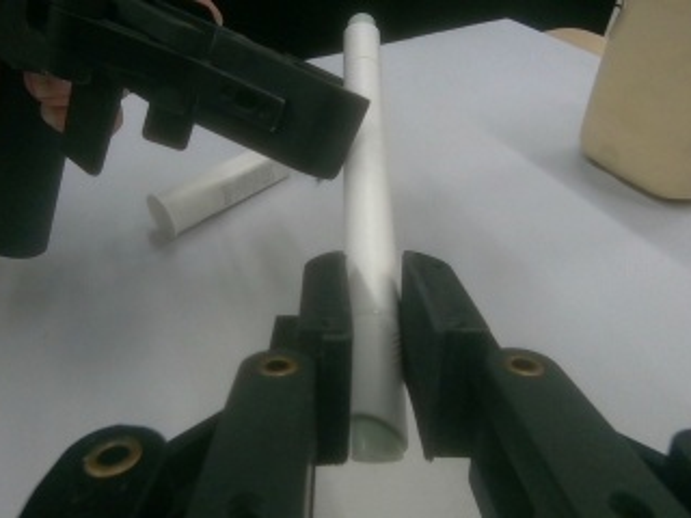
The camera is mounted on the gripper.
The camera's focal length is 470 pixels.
Measured from the camera, the farther of the point at (x=350, y=78) and the point at (x=342, y=359) is the point at (x=350, y=78).
The real-world distance between the point at (x=679, y=225) and the point at (x=350, y=59) is approximately 8.1 inches.
The image puts the point at (x=679, y=225) at a depth of 10.0 inches.
Straight-line distance, the point at (x=18, y=493) to the point at (x=9, y=264): 5.4 inches.
As far as I can tell, the point at (x=350, y=59) is 6.2 inches from the camera.
From the camera's viewpoint, the closer of the point at (x=495, y=119) and the point at (x=9, y=264) is the point at (x=9, y=264).
The 3D distance between the point at (x=342, y=359) and the point at (x=350, y=78) comes to 4.3 inches.
Looking through the camera, the point at (x=18, y=493) is about 6.4 inches away.
